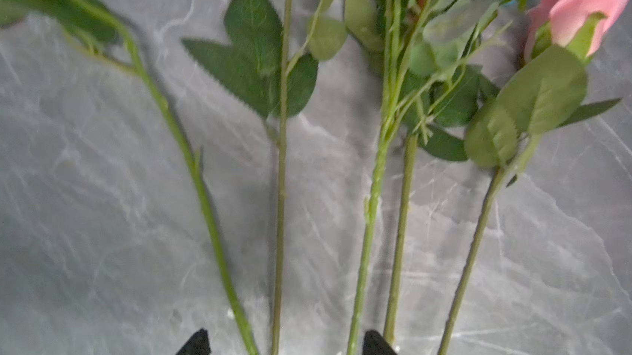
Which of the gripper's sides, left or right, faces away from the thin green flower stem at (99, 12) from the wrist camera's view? Right
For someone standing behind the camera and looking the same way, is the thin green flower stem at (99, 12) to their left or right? Left
